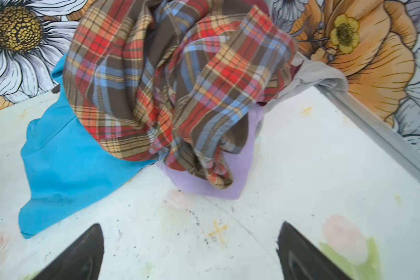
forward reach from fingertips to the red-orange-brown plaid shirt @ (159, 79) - 162 mm
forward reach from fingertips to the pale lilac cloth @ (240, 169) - 129 mm
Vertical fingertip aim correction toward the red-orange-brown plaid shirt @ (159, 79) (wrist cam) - up
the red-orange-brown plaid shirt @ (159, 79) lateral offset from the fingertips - left 34 mm
